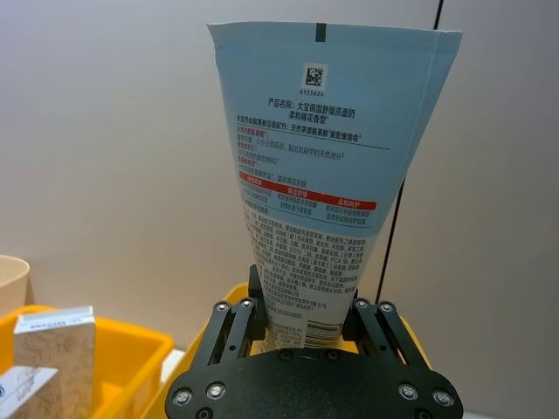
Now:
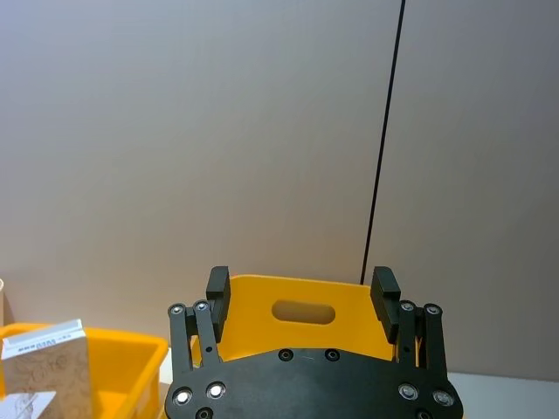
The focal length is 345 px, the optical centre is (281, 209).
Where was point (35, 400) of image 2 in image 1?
[37, 374]
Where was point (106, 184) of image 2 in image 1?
[134, 181]
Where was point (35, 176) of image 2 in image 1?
[70, 168]
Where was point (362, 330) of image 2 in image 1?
hidden
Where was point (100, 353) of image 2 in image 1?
[107, 343]
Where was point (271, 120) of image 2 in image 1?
hidden
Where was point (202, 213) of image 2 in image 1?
[221, 217]
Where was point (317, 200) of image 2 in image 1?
hidden
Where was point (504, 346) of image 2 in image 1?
[528, 391]
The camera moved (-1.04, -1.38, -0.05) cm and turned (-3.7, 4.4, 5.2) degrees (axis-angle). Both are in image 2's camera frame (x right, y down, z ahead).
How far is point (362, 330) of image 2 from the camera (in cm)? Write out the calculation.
Match in image 1: hidden, so can't triangulate
Depth by eye ≈ 43.0 cm
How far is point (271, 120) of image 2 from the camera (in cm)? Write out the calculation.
Match in image 1: hidden, so can't triangulate
Depth by eye ≈ 38.9 cm
